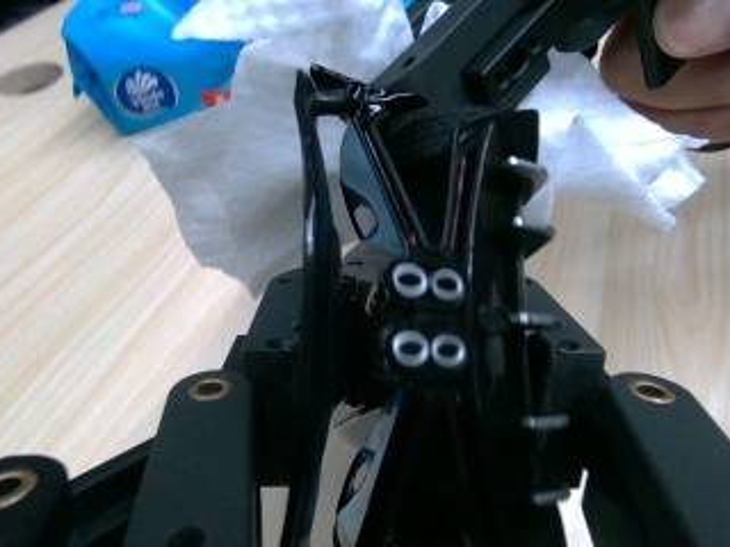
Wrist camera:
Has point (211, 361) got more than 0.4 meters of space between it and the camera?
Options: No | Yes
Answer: No
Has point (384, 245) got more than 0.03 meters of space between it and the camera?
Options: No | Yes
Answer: Yes
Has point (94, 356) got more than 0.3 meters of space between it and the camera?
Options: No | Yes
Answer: No
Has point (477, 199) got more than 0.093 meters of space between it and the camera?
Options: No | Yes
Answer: No
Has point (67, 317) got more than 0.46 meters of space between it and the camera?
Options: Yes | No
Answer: No
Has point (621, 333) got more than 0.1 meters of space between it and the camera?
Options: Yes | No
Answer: Yes
